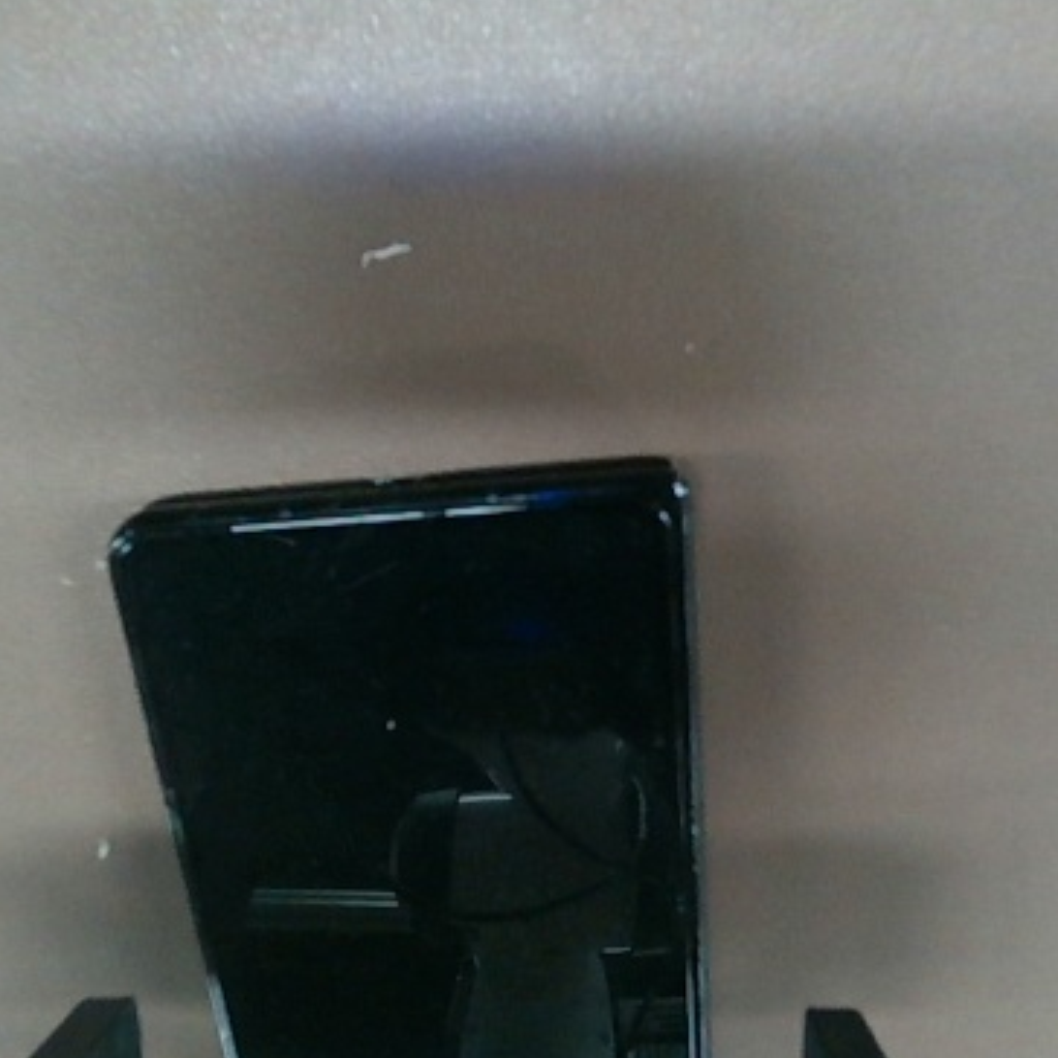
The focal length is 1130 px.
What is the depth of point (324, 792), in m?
0.148
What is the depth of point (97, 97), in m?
0.123
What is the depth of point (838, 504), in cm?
14.3
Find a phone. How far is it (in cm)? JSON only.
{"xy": [417, 684], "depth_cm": 14.3}
